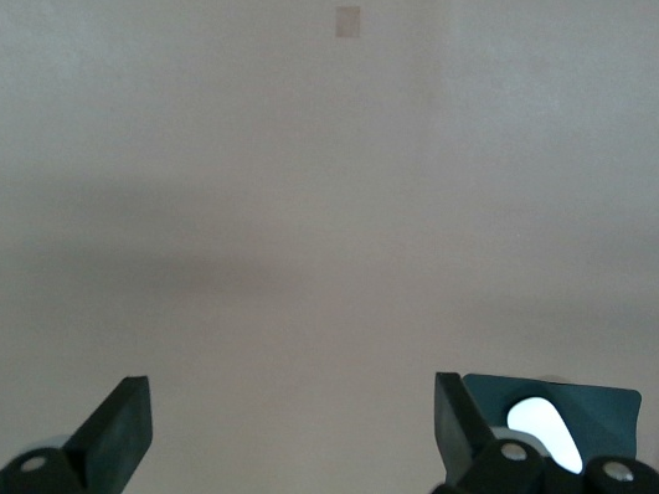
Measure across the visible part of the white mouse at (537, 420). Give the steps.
Actual size ≈ 8.2 cm
Endpoints: (515, 405), (577, 449)
Apparent size = √((577 - 515)² + (449 - 405)²) = 76 px
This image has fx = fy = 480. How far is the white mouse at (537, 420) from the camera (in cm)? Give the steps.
Depth = focal length · actual size / apparent size = 480 · 8.2 / 76 = 51.8 cm
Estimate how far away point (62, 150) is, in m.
0.49
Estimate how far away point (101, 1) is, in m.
0.47
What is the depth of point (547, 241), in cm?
50.6
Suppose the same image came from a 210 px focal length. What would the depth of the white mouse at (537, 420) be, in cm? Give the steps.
Depth = focal length · actual size / apparent size = 210 · 8.2 / 76 = 22.7 cm
